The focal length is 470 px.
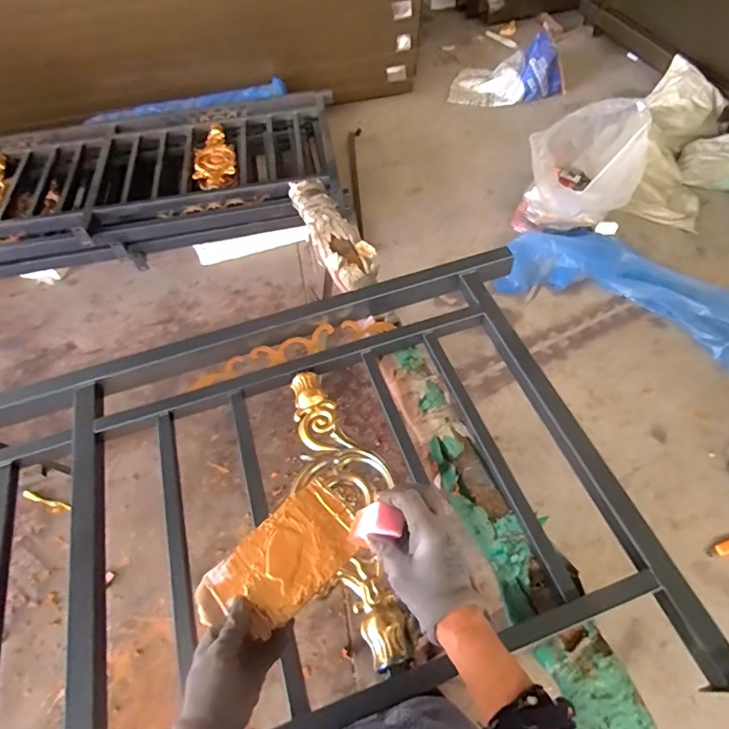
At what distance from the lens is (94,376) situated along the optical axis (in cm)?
97.3

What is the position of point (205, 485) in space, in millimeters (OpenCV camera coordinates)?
(-573, 439, 1694)

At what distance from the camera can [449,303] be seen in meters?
1.087

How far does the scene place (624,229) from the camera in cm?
235.1

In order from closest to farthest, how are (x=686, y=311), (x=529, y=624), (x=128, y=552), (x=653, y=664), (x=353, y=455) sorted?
1. (x=529, y=624)
2. (x=353, y=455)
3. (x=653, y=664)
4. (x=128, y=552)
5. (x=686, y=311)

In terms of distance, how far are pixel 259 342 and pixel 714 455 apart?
160.5 cm

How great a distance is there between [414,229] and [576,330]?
3.353 ft

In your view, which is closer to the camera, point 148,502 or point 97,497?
point 97,497

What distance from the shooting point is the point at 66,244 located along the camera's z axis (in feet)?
7.103

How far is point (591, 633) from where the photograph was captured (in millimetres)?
673

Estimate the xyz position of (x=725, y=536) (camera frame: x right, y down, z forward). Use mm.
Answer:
(1130, 538, 1427)

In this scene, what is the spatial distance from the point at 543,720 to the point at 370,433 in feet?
4.479

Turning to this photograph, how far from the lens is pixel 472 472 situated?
846 millimetres

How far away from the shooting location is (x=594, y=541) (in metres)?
1.432

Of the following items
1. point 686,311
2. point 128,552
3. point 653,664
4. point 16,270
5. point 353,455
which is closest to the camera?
point 353,455

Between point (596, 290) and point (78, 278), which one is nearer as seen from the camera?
point (596, 290)

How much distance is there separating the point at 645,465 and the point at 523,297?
852 mm

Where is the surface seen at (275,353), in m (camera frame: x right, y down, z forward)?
(-0.195, -0.024, 1.036)

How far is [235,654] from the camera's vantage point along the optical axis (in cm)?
48.5

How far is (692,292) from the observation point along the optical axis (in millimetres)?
1956

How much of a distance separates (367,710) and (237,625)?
0.845ft

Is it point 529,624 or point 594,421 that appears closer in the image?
point 529,624

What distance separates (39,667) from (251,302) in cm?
151.8
